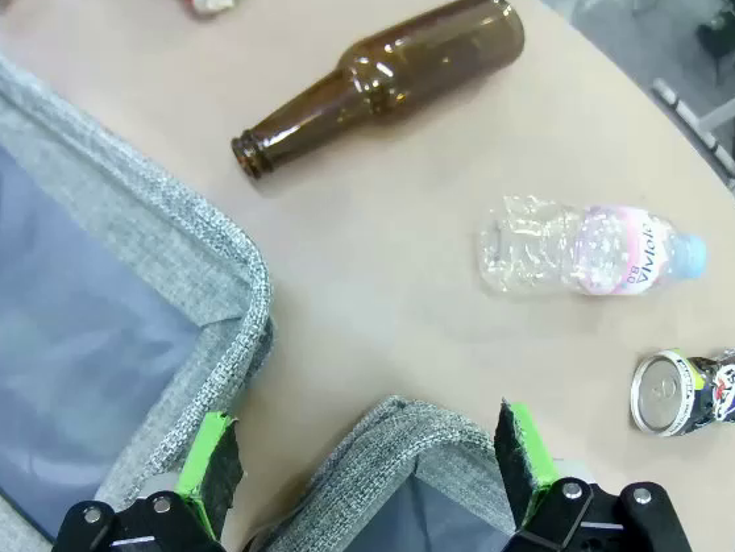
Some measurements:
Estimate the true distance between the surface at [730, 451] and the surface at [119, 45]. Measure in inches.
22.3
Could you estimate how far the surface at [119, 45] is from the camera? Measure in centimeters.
27.0
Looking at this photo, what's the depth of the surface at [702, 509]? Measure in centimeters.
29.0
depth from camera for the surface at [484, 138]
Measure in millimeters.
300
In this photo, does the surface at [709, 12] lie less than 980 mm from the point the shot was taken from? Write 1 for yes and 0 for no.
0
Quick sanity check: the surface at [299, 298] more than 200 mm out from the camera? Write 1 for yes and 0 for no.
1
